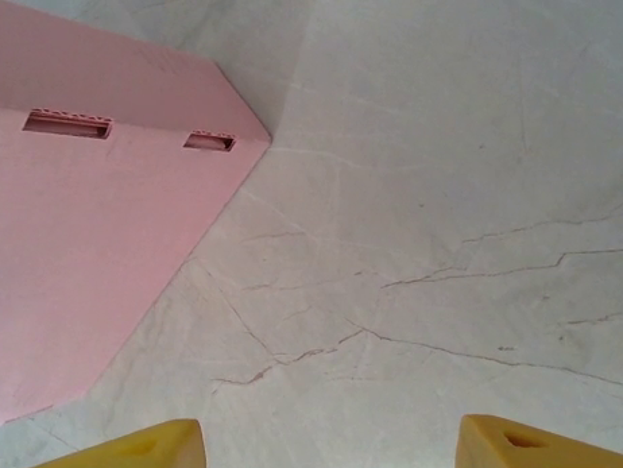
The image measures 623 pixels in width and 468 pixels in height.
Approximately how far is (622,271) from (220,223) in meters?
0.127

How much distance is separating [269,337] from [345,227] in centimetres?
4.9

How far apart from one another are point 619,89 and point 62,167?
0.133 metres

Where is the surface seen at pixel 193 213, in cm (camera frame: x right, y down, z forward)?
(-4.0, -0.7, 17.9)

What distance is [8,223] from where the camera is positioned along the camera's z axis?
0.127 metres

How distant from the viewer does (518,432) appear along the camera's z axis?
8.1 cm

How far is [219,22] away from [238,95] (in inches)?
1.10

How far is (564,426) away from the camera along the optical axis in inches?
5.25

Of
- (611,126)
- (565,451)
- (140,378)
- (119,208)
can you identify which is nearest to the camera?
(565,451)

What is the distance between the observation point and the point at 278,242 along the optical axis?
0.178m

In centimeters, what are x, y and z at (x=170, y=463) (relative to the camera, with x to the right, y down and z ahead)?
(-2.0, 3.3, 7.6)

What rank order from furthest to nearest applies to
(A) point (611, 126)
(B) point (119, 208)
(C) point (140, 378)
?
(C) point (140, 378), (B) point (119, 208), (A) point (611, 126)

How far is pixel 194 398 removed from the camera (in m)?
0.203

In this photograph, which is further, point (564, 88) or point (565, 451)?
point (564, 88)

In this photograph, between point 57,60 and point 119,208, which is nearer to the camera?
point 57,60

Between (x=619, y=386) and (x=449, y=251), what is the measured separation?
0.174ft

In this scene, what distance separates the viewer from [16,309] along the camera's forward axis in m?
0.154

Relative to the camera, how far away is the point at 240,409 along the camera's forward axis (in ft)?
0.625

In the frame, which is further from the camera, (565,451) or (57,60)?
(57,60)

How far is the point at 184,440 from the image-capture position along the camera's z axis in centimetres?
8.2

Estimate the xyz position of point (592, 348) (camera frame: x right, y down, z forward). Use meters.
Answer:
(0.070, 0.028, 0.129)

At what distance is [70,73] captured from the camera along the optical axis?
4.96 inches

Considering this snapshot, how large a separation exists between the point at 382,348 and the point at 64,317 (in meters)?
0.104
